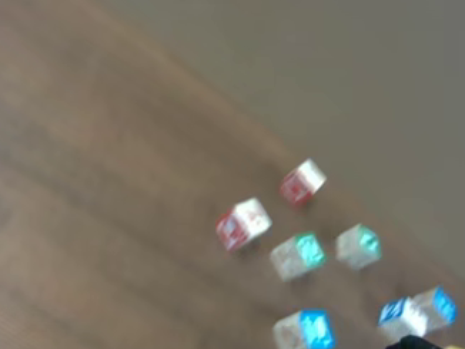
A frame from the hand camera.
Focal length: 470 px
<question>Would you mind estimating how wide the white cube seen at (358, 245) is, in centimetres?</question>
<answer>Around 4.6 centimetres</answer>
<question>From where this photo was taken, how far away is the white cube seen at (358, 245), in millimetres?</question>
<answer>Around 477 millimetres</answer>
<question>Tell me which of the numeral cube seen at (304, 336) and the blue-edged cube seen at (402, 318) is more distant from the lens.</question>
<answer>The blue-edged cube</answer>
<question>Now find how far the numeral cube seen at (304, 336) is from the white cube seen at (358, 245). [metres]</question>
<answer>Around 0.156 metres</answer>
